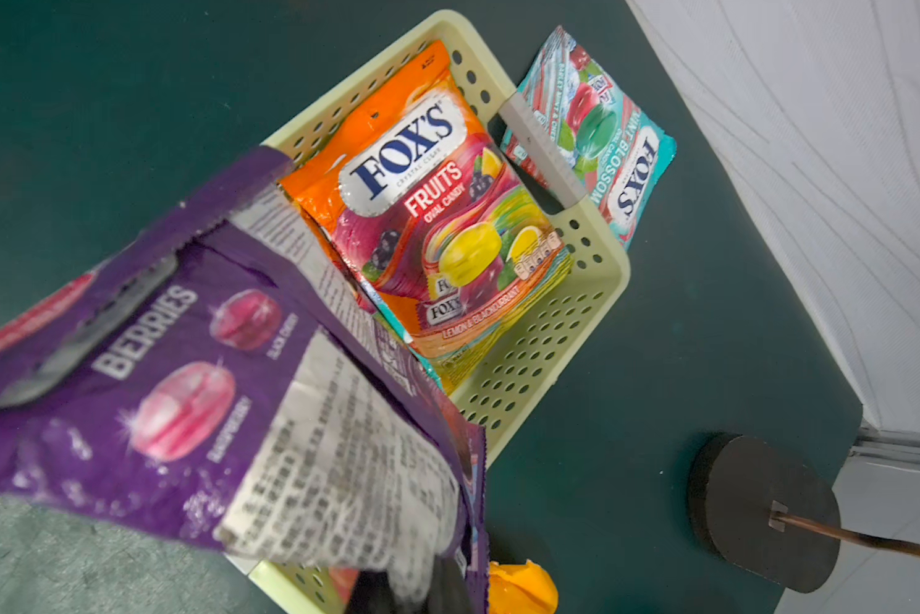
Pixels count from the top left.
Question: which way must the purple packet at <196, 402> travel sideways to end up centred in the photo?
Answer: Right.

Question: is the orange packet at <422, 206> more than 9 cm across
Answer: Yes.

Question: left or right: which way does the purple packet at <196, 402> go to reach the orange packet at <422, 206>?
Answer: Right.

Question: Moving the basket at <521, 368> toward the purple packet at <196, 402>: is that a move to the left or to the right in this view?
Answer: Left.

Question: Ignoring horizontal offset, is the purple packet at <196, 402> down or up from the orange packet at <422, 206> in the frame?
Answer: Down.

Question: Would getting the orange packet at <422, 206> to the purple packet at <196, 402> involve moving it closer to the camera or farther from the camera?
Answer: Closer.

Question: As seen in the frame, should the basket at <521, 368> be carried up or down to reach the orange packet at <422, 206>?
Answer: Up.

